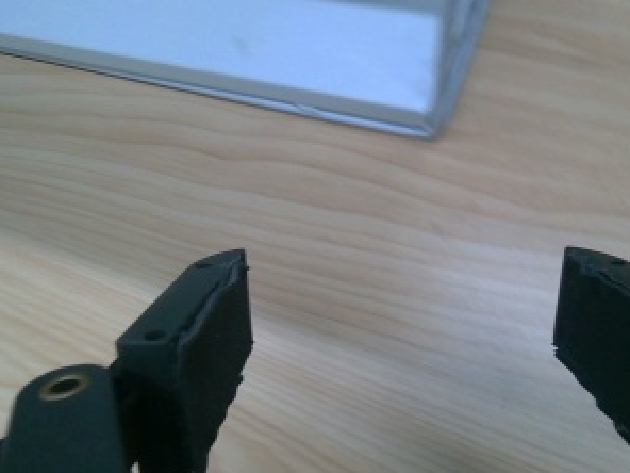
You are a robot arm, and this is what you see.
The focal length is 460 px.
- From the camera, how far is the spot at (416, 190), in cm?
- About 18.2 cm.
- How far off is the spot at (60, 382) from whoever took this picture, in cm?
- Its depth is about 6.6 cm.
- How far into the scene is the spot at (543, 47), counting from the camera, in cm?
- The depth is 22.0 cm.
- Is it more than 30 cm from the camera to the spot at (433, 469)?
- no
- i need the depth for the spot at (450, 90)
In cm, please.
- The spot at (450, 90) sits about 19.8 cm away.
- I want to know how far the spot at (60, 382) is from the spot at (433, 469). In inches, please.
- Approximately 4.0 in.
